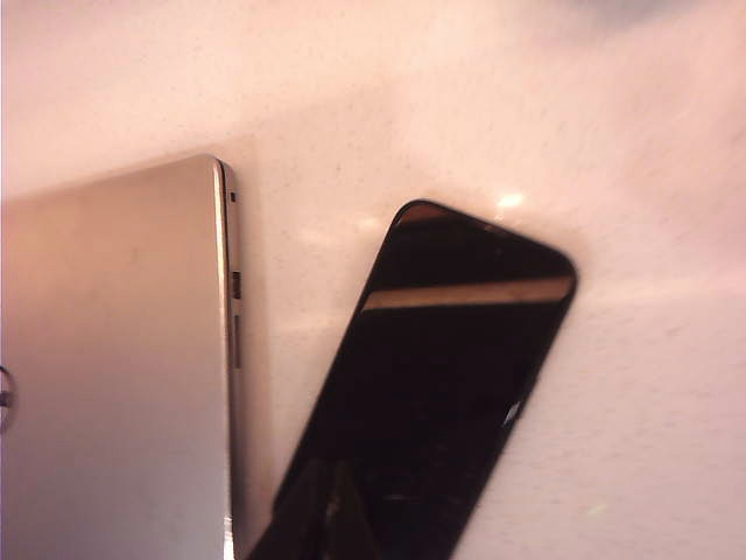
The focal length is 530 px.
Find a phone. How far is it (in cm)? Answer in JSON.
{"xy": [464, 300], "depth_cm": 21.8}
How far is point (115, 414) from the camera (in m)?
0.27
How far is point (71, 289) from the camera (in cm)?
28.9
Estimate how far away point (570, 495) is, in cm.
20.9
